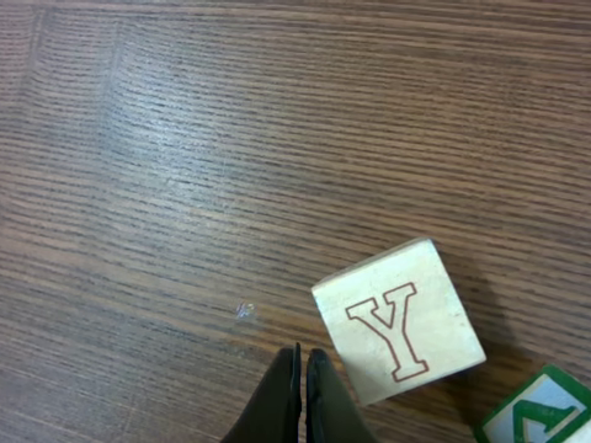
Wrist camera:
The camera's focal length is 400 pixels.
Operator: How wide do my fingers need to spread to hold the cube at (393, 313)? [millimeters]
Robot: 30
